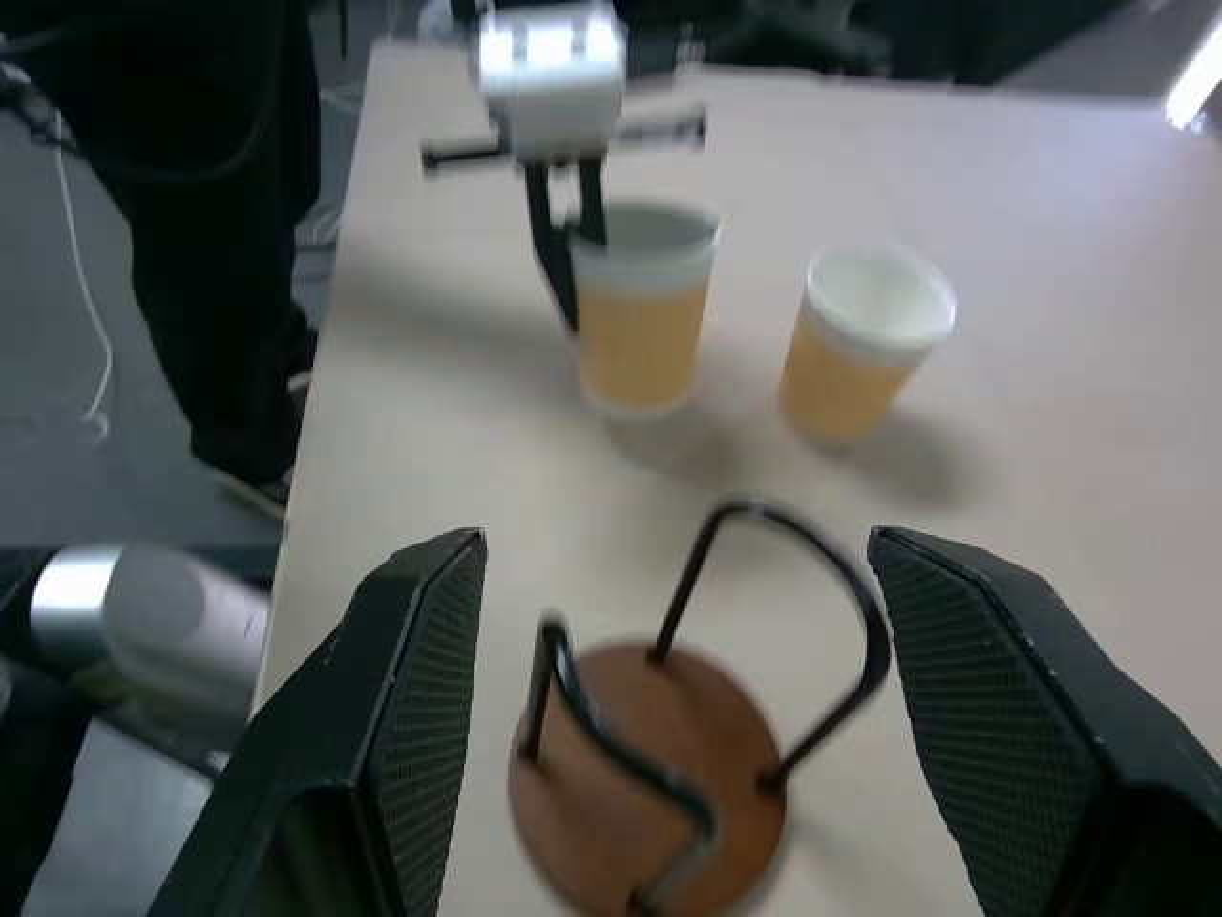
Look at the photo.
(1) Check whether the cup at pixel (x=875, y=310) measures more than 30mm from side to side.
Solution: yes
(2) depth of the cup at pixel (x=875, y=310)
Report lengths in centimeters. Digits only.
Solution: 37.3
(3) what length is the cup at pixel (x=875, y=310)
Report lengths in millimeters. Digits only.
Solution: 98
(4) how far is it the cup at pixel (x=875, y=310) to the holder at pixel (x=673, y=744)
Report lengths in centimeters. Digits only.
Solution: 23.1
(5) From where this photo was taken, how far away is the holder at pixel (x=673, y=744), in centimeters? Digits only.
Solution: 27.9
